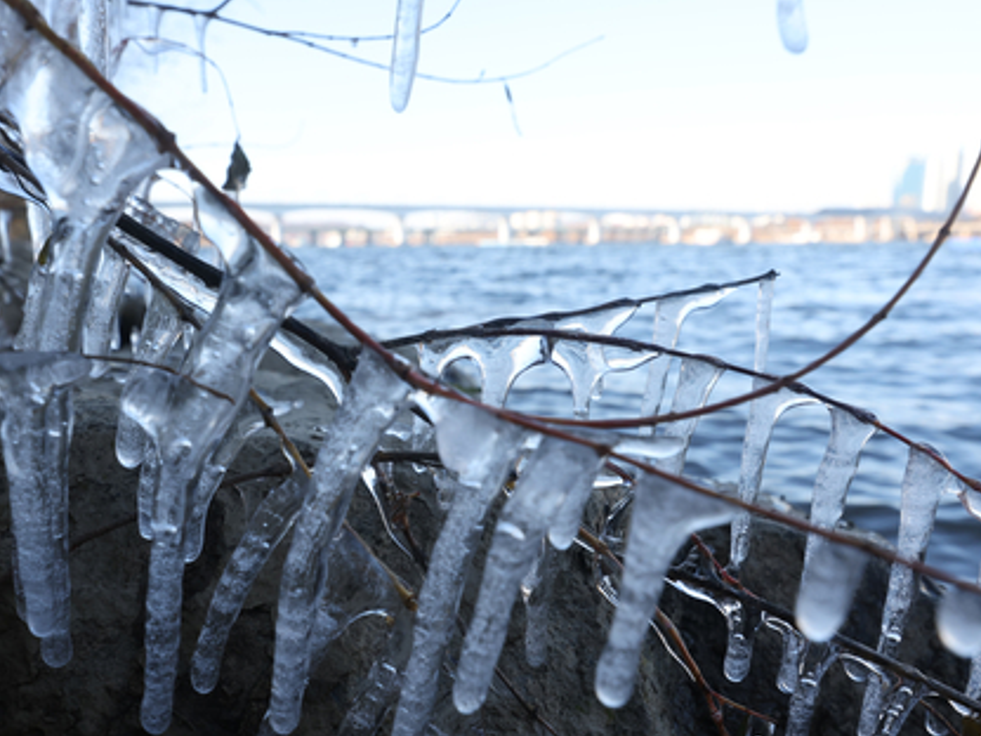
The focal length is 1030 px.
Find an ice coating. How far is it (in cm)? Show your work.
Pixel: (201, 430)
Opposite edges: (145, 727), (239, 227)
Span in pixels = sqrt((239 - 145)^2 + (727 - 227)^2) = 509 px
Physical span: about 24.0 cm
Distance from the camera = focal length * physical span / span in pixels = 1030 * 24.0 / 509 = 48.6 cm
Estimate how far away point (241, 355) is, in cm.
46.9
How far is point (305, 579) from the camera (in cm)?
52.7
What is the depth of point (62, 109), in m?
0.418
